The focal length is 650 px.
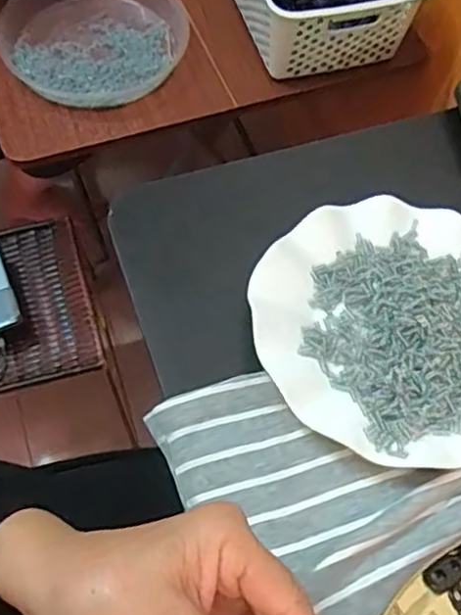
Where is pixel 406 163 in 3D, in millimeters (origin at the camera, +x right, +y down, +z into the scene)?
(138, -115, 515)

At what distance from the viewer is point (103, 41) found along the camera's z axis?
33.31 inches

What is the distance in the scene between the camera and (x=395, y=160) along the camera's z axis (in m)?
0.512

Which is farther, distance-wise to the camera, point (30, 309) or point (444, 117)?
point (30, 309)

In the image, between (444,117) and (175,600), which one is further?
(444,117)

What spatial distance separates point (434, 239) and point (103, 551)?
11.99 inches

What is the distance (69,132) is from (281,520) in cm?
57.1

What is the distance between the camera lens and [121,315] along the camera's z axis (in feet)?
4.005

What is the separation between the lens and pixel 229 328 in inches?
20.50

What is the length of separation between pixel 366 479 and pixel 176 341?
0.192 m

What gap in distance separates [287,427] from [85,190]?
1.007 metres

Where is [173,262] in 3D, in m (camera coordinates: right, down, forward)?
(-0.043, -0.034, 0.489)

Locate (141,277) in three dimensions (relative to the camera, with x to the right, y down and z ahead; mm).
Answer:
(-68, -23, 489)

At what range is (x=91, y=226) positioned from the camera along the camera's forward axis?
134.3 centimetres

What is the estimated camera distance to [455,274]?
441 mm

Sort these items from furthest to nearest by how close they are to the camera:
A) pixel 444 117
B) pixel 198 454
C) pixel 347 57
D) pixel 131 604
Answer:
1. pixel 347 57
2. pixel 444 117
3. pixel 198 454
4. pixel 131 604

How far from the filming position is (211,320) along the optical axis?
0.514 m

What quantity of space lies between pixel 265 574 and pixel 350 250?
0.242 m

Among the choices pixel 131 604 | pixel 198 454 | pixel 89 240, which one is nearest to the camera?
pixel 131 604

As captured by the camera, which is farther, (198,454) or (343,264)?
(343,264)

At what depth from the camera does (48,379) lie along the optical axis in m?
0.849

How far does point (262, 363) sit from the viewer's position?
392 mm

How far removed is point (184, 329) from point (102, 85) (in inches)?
16.57
